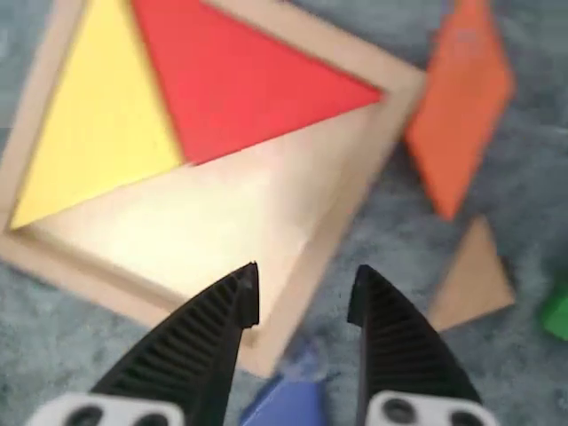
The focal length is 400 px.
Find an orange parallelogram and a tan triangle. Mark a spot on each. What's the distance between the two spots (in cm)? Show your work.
Orange parallelogram: at (461, 98), depth ≈ 13.4 cm
Tan triangle: at (470, 280), depth ≈ 14.7 cm
Offset in the image plane ≈ 6.3 cm
Depth offset = 14.7 − 13.4 = 1.3 cm
Total distance = √(offset in the image plane² + depth offset²) = √(6.3² + 1.3²) = 6.4 cm
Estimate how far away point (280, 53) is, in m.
0.136
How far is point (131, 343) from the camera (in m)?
0.168
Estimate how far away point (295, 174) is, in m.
0.146
